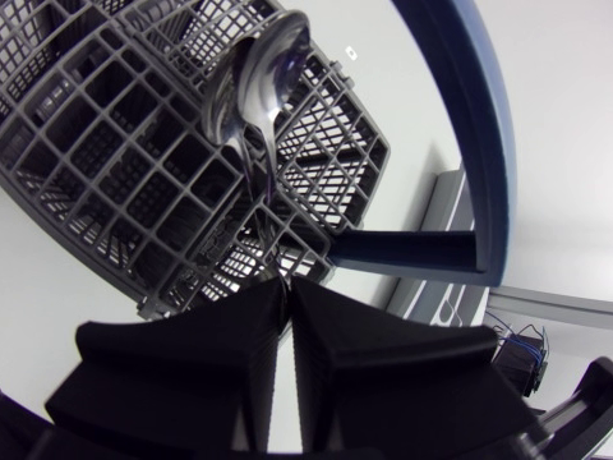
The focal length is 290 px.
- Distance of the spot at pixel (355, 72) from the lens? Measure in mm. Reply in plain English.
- Relative to the camera, the spot at pixel (355, 72) sits at a depth of 314 mm.
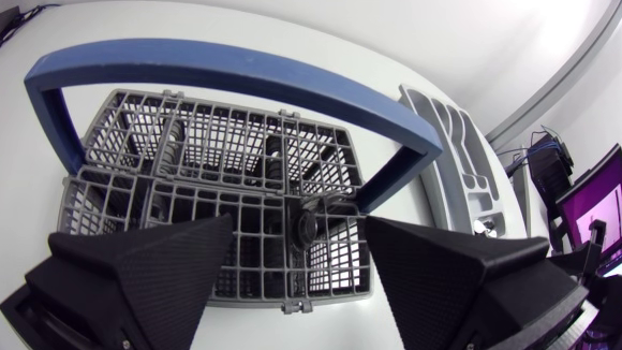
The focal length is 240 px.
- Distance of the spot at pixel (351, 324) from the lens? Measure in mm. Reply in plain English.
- Relative to the camera, the spot at pixel (351, 324) sits at a depth of 252 mm.
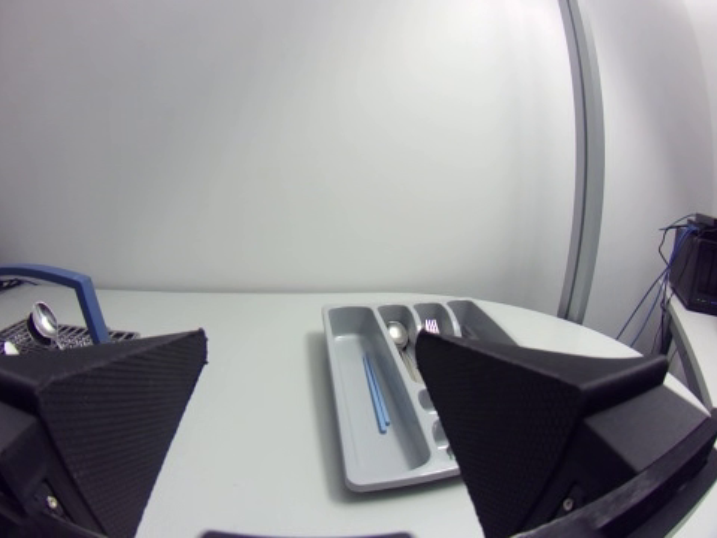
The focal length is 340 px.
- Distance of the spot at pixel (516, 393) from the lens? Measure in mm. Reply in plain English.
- Relative to the camera, the spot at pixel (516, 393) sits at a depth of 65 mm.
